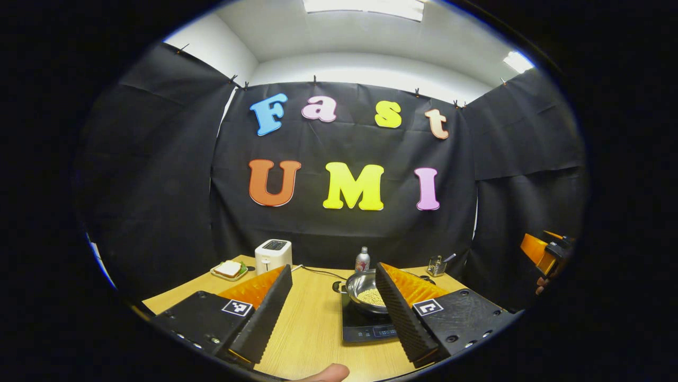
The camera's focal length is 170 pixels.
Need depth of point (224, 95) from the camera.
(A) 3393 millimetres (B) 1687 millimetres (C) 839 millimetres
(C)
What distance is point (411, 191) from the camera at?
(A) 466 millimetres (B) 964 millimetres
(B)
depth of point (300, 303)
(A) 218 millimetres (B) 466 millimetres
(B)
